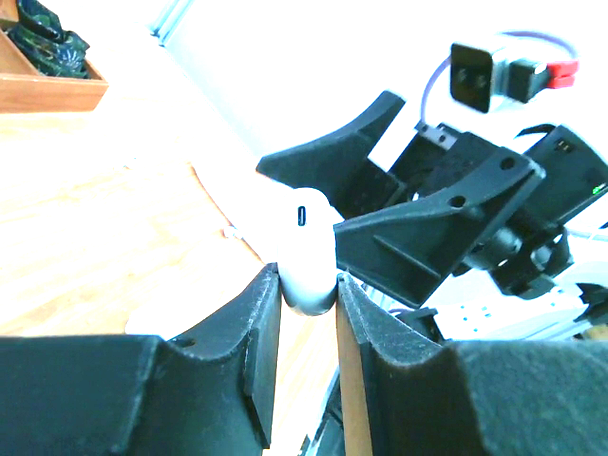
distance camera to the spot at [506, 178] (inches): 7.3
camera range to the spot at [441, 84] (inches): 26.8
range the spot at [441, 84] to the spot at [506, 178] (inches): 22.4
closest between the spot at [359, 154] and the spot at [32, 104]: spot at [359, 154]
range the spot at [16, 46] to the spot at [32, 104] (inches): 2.4
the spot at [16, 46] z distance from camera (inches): 15.5
